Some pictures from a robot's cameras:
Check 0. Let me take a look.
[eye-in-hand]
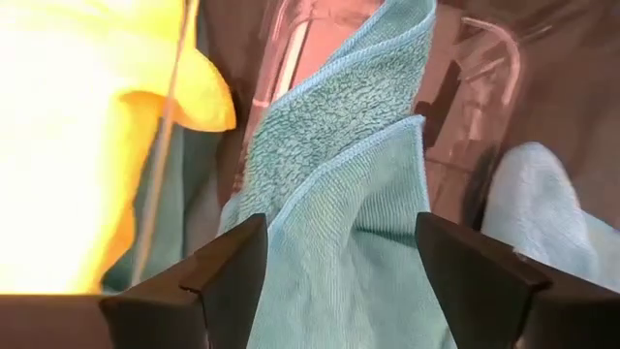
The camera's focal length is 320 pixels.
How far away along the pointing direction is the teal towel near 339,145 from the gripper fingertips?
approx. 6.5 cm
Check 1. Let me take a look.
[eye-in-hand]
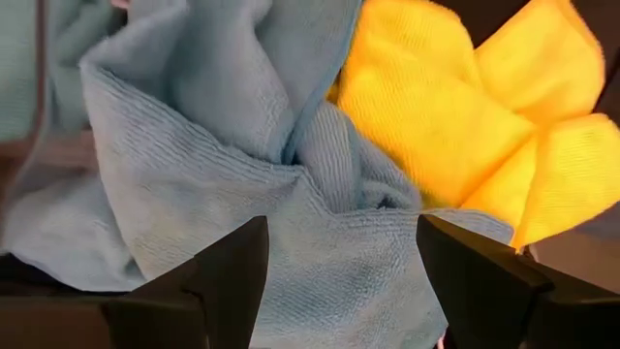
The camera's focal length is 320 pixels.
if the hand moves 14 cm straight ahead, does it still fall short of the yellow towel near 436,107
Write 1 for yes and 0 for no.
0
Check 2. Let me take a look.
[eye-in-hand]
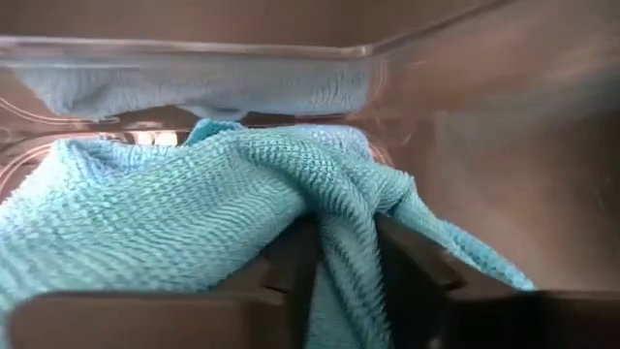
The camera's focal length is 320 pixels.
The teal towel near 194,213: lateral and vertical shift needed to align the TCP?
3.9 cm left and 2.1 cm up
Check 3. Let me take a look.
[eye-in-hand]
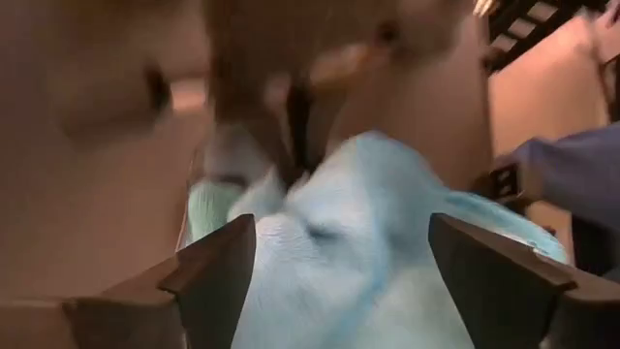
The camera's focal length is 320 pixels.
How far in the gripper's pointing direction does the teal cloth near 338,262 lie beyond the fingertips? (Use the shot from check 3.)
approx. 2.8 cm
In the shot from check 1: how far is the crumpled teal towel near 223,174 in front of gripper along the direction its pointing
approx. 2.5 cm
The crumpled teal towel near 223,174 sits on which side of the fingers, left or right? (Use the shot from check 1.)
left
